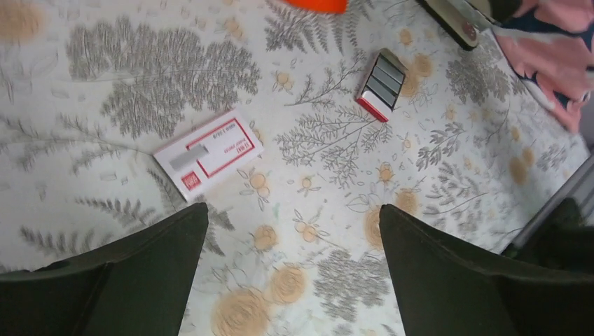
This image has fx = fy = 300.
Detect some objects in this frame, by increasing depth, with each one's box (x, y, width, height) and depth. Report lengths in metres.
- small red white box: [154, 109, 109, 92]; 0.209 m
- small red white box: [355, 48, 51, 74]; 0.301 m
- pink patterned cloth: [493, 0, 101, 133]; 0.415 m

